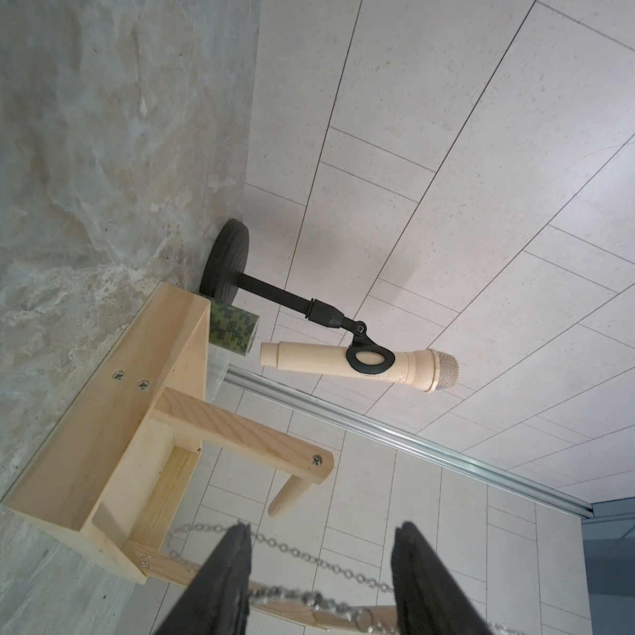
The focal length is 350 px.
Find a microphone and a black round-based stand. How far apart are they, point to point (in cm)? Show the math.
Microphone: at (427, 369), depth ~ 40.1 cm
Black round-based stand: at (229, 254), depth ~ 34.6 cm
Offset across the image ~ 23.7 cm
Depth offset = 40.1 - 34.6 = 5.5 cm
Straight-line distance = sqrt(offset across the image**2 + depth offset**2) = sqrt(23.7**2 + 5.5**2) = 24.3 cm
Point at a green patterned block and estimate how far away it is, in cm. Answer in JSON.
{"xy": [233, 323], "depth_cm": 31.9}
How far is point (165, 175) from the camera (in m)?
0.204
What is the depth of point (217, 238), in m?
0.339
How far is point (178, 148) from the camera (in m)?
0.208
